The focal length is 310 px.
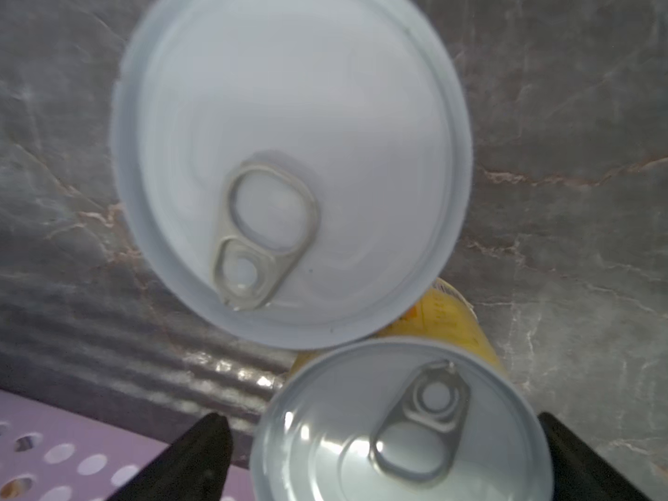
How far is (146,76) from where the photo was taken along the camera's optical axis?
0.07m

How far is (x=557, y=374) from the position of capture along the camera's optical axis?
4.83 inches

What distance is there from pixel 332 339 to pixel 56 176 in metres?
0.14

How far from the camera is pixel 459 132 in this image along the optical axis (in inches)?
2.27

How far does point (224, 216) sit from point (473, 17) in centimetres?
10.5

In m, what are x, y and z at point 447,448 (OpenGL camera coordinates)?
(0.027, -0.044, -0.072)

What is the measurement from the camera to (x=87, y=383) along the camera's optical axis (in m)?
0.17

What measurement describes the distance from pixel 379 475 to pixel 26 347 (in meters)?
0.18

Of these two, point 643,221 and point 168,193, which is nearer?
point 168,193

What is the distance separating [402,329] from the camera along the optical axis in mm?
72

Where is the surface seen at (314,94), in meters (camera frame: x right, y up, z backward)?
(-0.003, 0.028, -0.063)

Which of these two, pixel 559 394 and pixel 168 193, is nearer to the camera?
pixel 168 193

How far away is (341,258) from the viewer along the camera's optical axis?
67 mm

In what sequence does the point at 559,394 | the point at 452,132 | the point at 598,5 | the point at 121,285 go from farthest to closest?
the point at 121,285, the point at 559,394, the point at 598,5, the point at 452,132

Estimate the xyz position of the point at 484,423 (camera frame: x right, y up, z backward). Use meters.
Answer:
(0.036, -0.038, -0.069)

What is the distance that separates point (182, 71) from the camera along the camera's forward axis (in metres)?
0.07

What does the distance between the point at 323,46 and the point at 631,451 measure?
7.52 inches

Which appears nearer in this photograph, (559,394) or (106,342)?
(559,394)

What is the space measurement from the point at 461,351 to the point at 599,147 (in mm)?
97

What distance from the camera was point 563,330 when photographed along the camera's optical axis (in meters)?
0.12

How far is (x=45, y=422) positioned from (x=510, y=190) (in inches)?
8.82

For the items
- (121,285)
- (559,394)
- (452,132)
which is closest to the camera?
(452,132)

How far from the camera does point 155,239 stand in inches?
3.01
